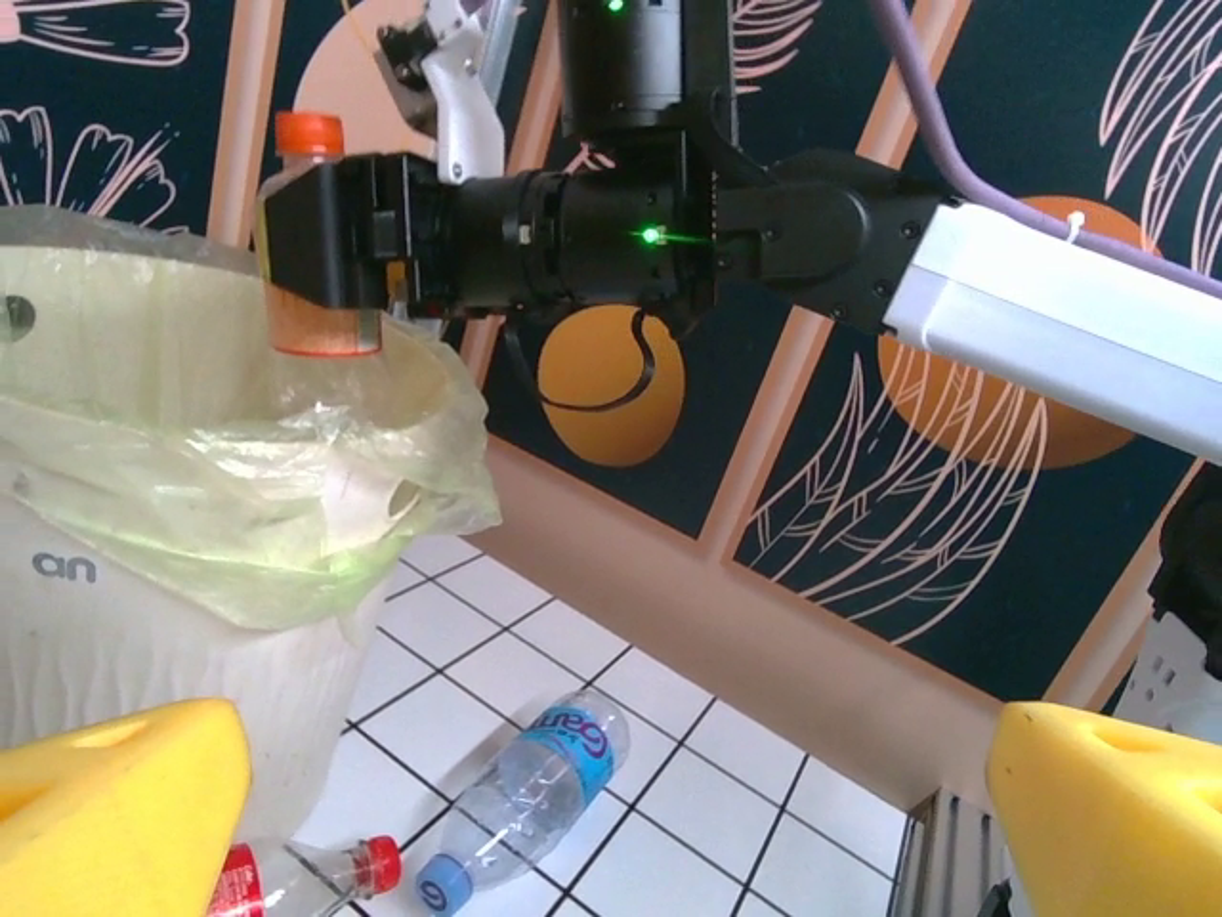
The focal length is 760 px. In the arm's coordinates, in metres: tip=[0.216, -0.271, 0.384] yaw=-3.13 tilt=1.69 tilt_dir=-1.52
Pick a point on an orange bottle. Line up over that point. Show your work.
Orange bottle: at (302, 329)
Spot straight below the gripper: below the picture
Offset right in the picture ≈ -0.135 m
Offset up in the picture ≈ 0.257 m
Picture right, in the arm's axes = (cos(yaw), sin(yaw)) = (cos(-3.13), sin(-3.13)) = (-1.000, -0.012)
Picture up, in the arm's axes = (-sin(yaw), cos(yaw)) = (0.012, -1.000)
Move = offset right × picture right + offset up × picture up = -0.135 × (-1.000, -0.012) + 0.257 × (0.012, -1.000) = (0.138, -0.255) m
New position = tip + move = (0.216, -0.271) + (0.138, -0.255) = (0.354, -0.526) m
Length of the move = √(0.138² + (-0.255)²) = 0.290 m
Lined up already (within 0.02 m)? 0.290 ≥ 0.02, so no
